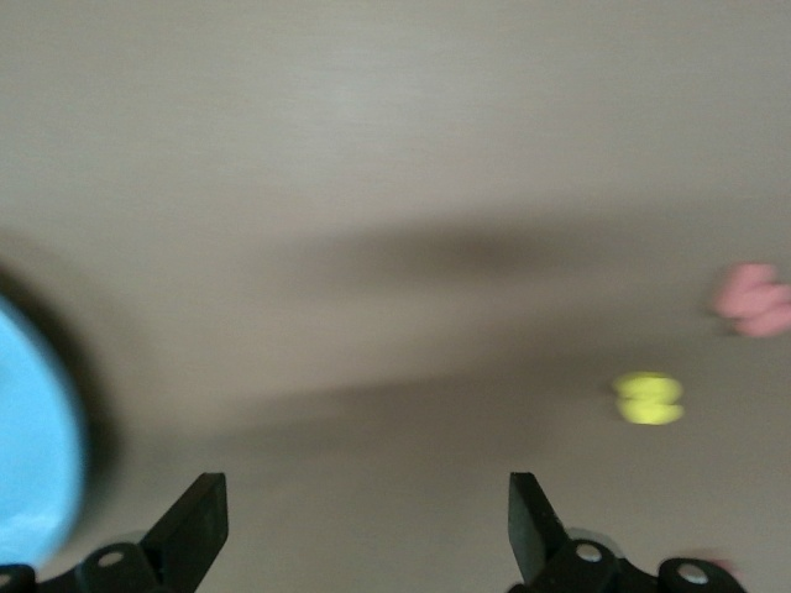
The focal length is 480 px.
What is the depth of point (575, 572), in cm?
9.7
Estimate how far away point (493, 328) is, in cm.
22.7
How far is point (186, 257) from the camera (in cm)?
22.5
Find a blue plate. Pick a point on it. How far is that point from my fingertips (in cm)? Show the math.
Where the fingertips would meet: pixel (369, 482), depth: about 16.4 cm
Blue plate: pixel (42, 431), depth: about 24.2 cm
Forward = object depth - fingertip depth = 24.2 - 16.4 = 7.8 cm
Right of the fingertips: about -17.1 cm
Down from the fingertips: about 0.4 cm
Total distance = sqrt(forward^2 + right^2 + down^2) = sqrt(7.8^2 + (-17.1)^2 + 0.4^2) = 18.8 cm
